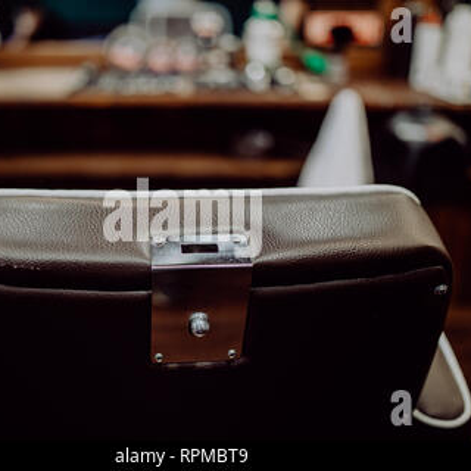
Can you tell how far the barber chair at [190, 317] is from the camera? (in cm) Roughly is fine.
78cm
Depth estimate for the metal hinge plate at [199, 298], please. (in cm) Roughly is fine.
77cm
What's the camera's distance to the blurred bottle at [426, 50]? (in cm) Roughly is fine.
213cm
The point at [281, 99] — depth? (in cm) Roughly is fine.
195cm
How far into the scene is the point at [311, 342], counting from the camera? (in cm) Roughly is fine.
81cm
